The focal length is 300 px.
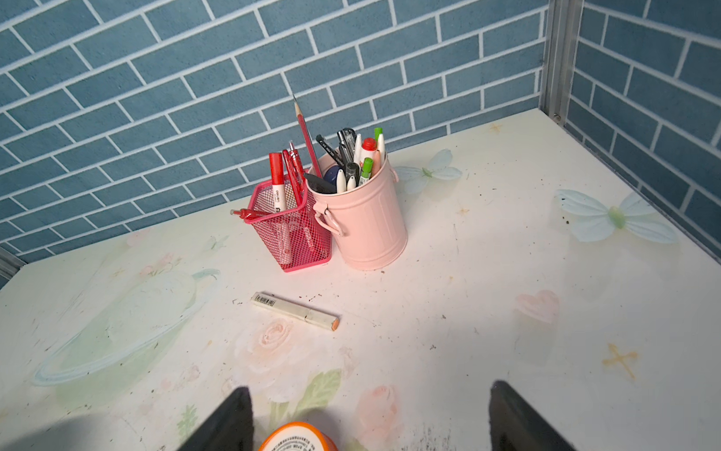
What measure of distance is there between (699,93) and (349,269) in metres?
0.406

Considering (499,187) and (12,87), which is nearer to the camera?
(499,187)

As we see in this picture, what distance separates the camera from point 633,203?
33.3cm

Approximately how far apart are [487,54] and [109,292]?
74.6 cm

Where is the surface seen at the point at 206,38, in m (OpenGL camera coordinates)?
(-0.234, 0.265, -0.454)

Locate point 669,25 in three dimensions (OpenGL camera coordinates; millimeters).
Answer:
(322, 195, -308)

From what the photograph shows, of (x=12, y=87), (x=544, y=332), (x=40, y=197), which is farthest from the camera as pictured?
(x=40, y=197)

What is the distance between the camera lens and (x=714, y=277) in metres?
0.260

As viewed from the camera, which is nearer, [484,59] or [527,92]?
[484,59]

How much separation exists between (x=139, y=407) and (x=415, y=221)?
0.393m

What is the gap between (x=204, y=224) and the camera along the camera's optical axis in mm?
586

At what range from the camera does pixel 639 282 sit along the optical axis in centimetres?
27.6

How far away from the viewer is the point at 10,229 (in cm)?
67.0

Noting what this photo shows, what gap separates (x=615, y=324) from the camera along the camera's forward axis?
0.259m

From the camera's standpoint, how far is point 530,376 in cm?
25.1

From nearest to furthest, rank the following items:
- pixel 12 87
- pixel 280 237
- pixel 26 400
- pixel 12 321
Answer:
pixel 280 237 < pixel 26 400 < pixel 12 87 < pixel 12 321

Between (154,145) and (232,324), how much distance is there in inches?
15.02

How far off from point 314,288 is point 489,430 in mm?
233

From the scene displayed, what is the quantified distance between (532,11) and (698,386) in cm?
47.5

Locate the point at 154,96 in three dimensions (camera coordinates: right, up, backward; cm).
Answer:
(-34.7, 20.3, -50.4)

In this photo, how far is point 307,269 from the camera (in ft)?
1.361

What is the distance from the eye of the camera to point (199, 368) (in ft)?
1.162

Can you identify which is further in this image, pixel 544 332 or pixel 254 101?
pixel 254 101
